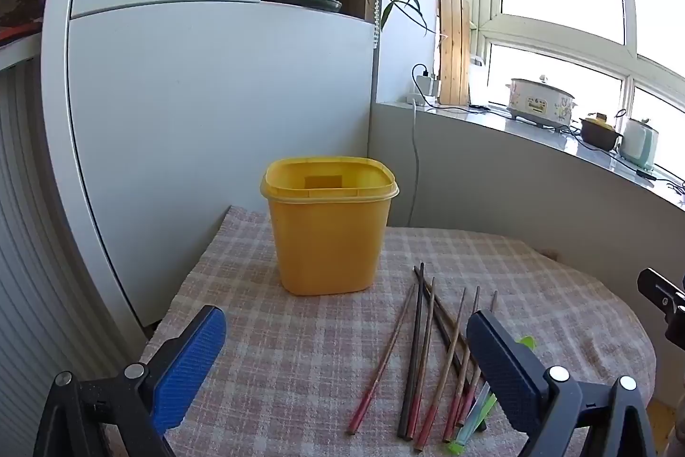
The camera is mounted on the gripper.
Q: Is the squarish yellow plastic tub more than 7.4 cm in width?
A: yes
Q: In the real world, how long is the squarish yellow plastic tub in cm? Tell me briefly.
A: About 17.2 cm, I think.
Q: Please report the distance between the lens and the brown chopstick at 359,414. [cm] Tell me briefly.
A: Estimated at 21.1 cm.
